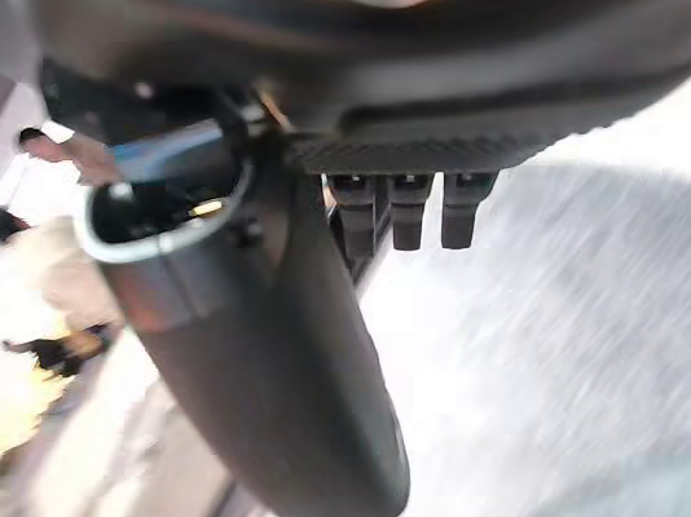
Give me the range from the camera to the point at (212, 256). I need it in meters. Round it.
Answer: 0.06 meters
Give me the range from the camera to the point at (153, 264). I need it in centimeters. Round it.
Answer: 6 centimeters
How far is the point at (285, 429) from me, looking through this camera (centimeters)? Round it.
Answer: 8 centimeters
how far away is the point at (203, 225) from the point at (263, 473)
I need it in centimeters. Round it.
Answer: 5 centimeters
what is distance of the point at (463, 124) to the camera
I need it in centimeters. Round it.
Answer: 6 centimeters
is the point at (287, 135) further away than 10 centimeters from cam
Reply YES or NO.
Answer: NO
